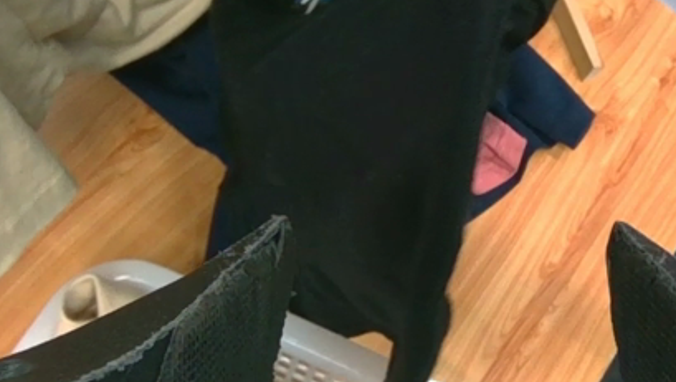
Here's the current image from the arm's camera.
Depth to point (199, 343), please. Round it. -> Approximately 10 cm.
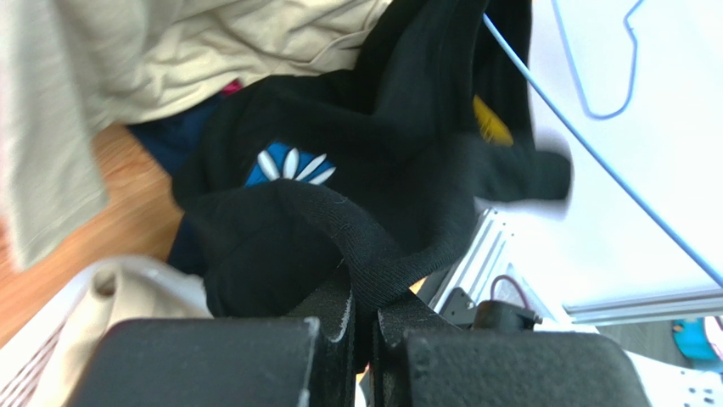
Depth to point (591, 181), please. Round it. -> Approximately 60 cm.
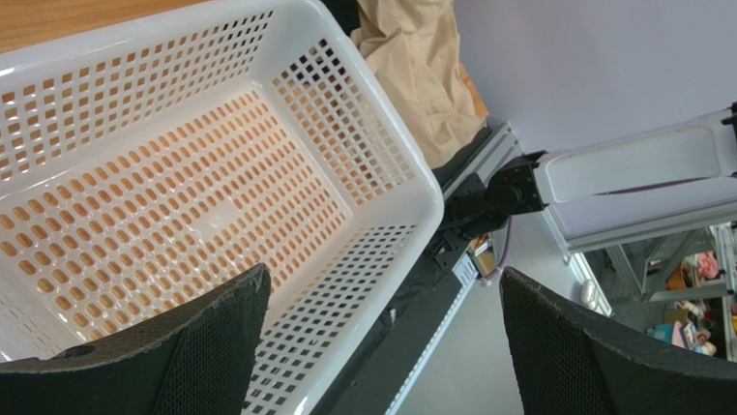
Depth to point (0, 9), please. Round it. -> Approximately 32 cm.
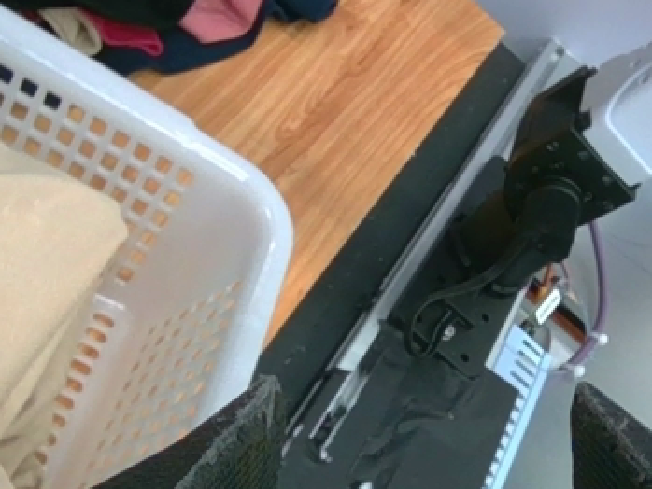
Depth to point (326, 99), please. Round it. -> Approximately 59 cm.
